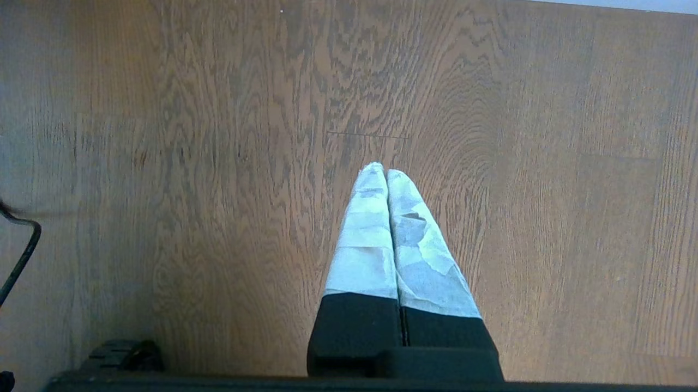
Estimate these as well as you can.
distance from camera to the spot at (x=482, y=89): 21.6 inches.
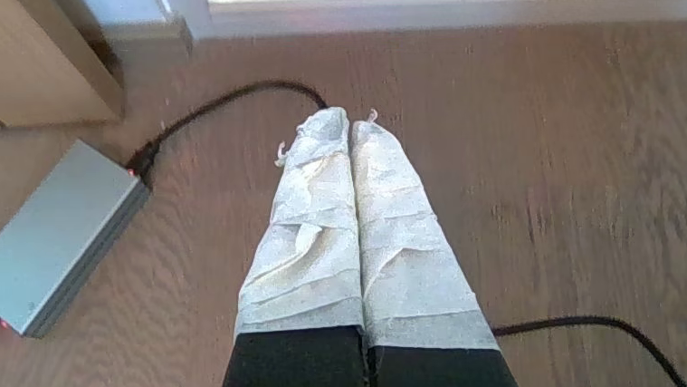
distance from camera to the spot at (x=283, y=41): 31.8 inches.
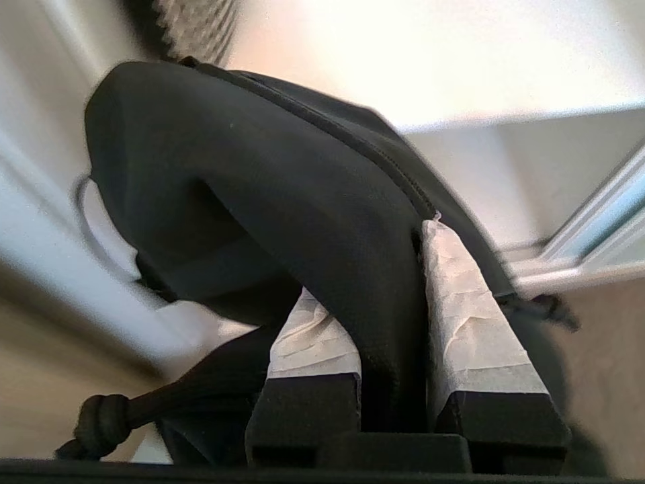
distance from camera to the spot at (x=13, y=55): 12.7 inches.
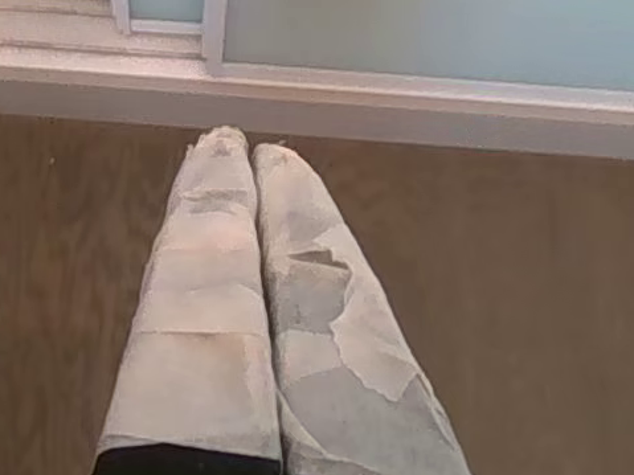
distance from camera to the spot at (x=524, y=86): 31.7 inches.
